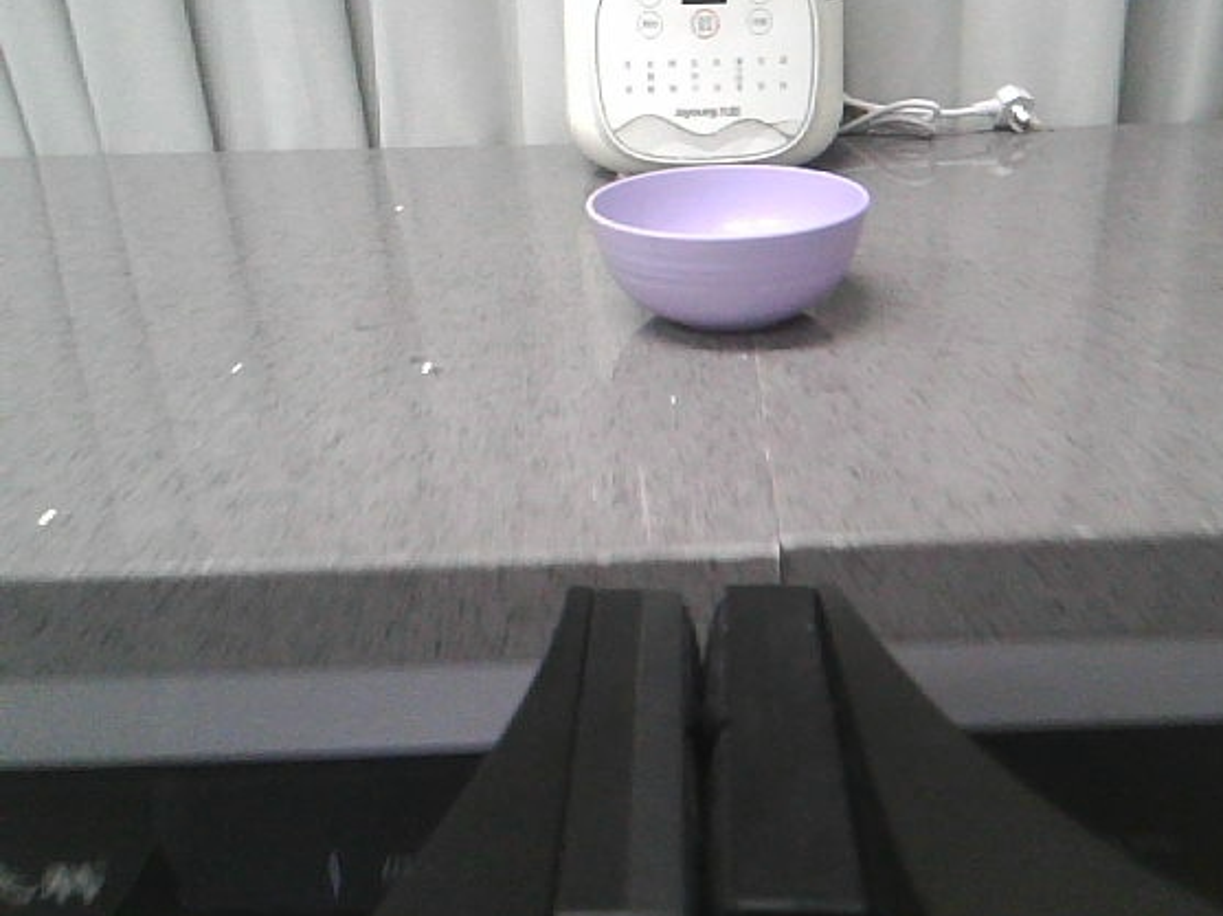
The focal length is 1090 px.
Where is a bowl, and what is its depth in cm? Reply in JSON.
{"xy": [725, 247], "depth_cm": 46.1}
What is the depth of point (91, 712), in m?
0.38
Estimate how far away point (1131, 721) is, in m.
0.39
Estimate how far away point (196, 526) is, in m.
0.37
